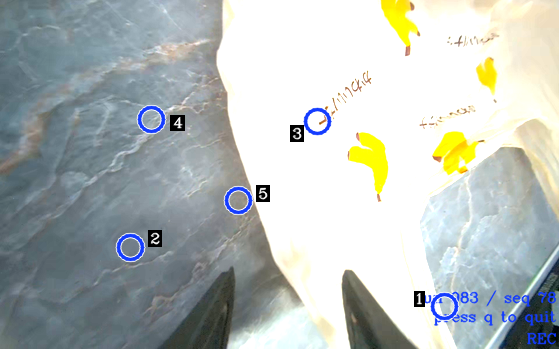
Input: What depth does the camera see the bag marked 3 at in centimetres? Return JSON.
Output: {"value_cm": 12.1}
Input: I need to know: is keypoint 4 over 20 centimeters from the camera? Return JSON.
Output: {"value": false}
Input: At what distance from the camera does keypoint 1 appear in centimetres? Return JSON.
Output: {"value_cm": 17.0}
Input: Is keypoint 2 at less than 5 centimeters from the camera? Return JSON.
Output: {"value": false}
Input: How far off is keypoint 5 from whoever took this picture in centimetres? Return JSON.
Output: {"value_cm": 12.1}
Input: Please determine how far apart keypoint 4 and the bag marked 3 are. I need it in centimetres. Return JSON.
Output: {"value_cm": 9.5}
